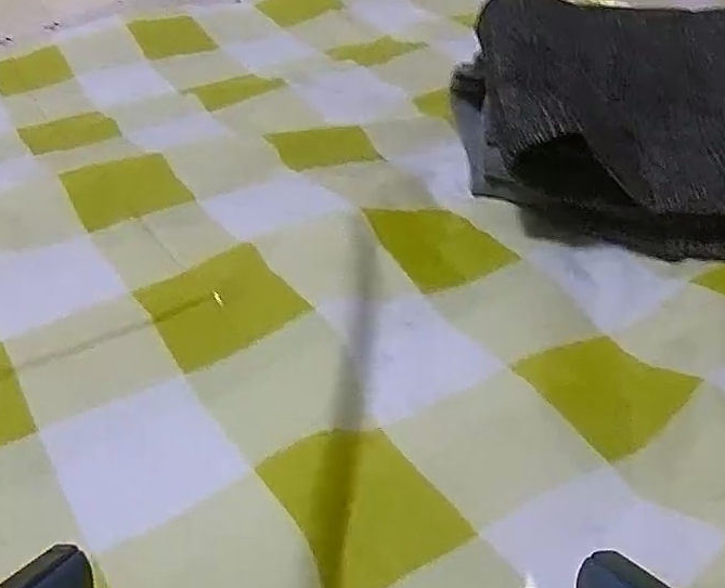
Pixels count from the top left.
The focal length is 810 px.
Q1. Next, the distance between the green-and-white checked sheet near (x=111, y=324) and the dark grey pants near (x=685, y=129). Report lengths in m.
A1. Approximately 0.300 m.

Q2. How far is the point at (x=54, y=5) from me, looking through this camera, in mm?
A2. Depth: 609 mm.

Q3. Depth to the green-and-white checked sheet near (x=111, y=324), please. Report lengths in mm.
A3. The camera is 296 mm from the green-and-white checked sheet near (x=111, y=324).

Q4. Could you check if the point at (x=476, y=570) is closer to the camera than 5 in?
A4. no

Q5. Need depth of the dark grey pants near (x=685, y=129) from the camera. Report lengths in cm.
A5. 39.7 cm from the camera.

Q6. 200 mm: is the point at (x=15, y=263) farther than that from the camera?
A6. yes

